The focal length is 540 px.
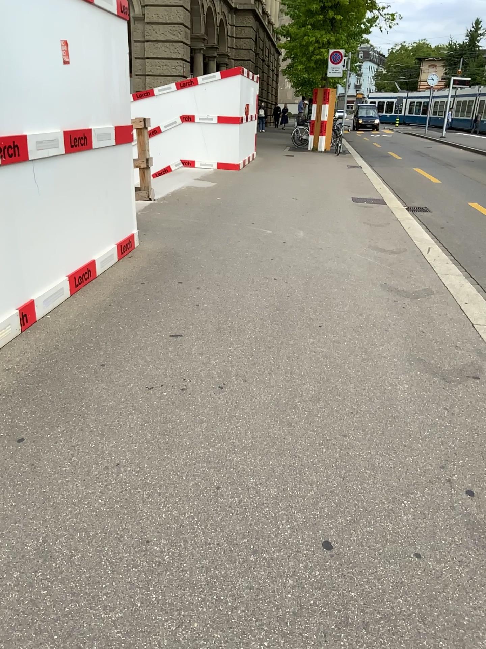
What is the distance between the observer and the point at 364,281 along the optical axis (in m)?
4.58

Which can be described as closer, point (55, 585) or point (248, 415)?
point (55, 585)

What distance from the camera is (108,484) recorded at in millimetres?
2033

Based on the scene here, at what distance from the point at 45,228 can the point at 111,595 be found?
2531 mm

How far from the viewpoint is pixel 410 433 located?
2.49m

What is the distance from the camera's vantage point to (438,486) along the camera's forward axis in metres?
2.14

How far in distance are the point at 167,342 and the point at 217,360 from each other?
14.6 inches

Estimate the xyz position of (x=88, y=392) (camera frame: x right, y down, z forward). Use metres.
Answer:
(-0.76, 0.34, 2.64)

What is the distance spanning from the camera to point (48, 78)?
11.0ft

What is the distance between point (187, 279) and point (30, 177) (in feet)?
4.92

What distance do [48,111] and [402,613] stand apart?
3291 millimetres

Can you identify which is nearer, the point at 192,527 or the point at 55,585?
the point at 55,585

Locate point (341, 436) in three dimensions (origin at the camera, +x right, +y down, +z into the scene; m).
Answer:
(0.44, 0.51, 2.44)

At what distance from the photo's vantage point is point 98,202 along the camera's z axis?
4348 millimetres

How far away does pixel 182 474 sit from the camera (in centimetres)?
212

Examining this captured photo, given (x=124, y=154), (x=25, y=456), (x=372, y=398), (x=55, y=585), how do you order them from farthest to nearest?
(x=124, y=154) > (x=372, y=398) > (x=25, y=456) > (x=55, y=585)

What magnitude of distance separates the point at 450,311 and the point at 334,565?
2769mm

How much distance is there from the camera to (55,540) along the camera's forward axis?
1770 mm

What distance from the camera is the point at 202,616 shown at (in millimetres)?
1539

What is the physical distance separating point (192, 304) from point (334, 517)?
2.20 meters

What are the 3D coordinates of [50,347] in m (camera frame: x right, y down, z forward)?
(-1.11, 0.14, 3.09)

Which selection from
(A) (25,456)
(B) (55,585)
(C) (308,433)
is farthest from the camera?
(C) (308,433)

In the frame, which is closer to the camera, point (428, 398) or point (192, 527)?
point (192, 527)
